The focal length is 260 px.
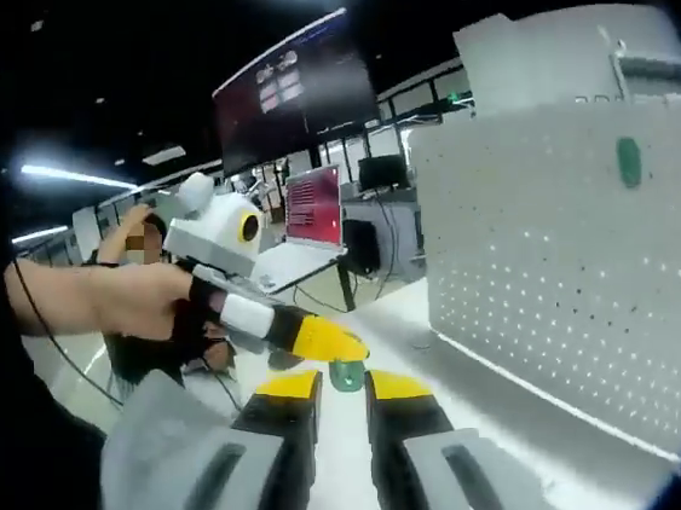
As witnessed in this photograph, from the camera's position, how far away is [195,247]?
17.0 centimetres

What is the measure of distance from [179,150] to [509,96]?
5.459m

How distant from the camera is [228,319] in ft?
0.492

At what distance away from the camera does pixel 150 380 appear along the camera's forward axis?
0.232m

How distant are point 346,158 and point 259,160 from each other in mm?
5205

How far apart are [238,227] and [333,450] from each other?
0.303 m

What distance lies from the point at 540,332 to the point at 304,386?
0.319 m

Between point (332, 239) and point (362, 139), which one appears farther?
point (362, 139)

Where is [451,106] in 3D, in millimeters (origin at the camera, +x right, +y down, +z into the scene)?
(1645, -2177, 3054)

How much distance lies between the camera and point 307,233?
2.718 ft

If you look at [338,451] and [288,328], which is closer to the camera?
[288,328]

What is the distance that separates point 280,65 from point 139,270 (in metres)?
0.683

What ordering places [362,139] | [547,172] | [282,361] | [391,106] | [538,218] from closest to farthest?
[547,172]
[538,218]
[282,361]
[391,106]
[362,139]

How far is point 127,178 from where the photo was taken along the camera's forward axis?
13.998 ft

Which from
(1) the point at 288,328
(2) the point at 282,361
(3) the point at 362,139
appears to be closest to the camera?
(1) the point at 288,328

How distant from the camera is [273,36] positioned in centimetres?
189.5

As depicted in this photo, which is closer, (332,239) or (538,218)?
(538,218)

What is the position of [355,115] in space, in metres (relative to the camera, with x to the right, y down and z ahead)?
(0.034, -0.320, 0.524)

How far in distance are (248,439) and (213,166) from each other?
20.038 feet

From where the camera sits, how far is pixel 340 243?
69.8cm

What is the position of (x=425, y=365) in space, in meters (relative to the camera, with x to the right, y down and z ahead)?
(0.145, 0.191, 0.394)

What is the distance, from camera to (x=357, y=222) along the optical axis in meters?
2.605

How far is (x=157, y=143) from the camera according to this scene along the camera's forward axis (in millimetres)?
3509
